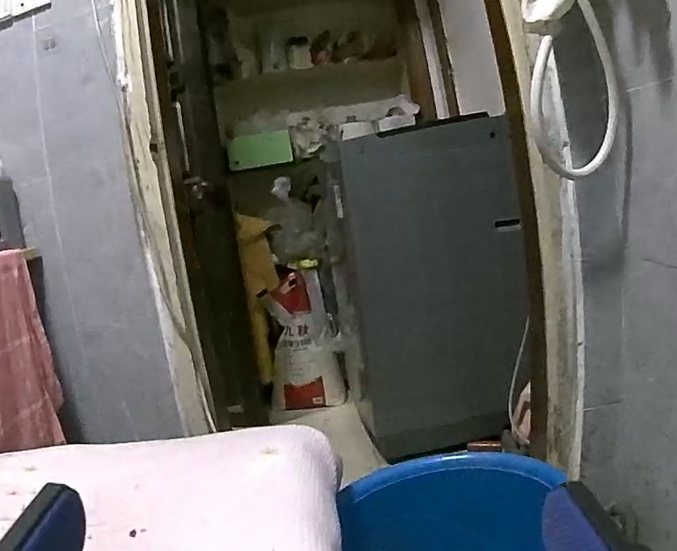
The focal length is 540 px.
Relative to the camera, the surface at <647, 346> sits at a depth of 3 feet.
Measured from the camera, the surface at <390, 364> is 4 feet away.
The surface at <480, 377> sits 4 feet from the camera.
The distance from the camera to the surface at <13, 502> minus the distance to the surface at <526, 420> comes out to -3 feet.
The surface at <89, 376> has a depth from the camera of 3 feet.
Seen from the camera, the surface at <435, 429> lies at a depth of 4 feet.
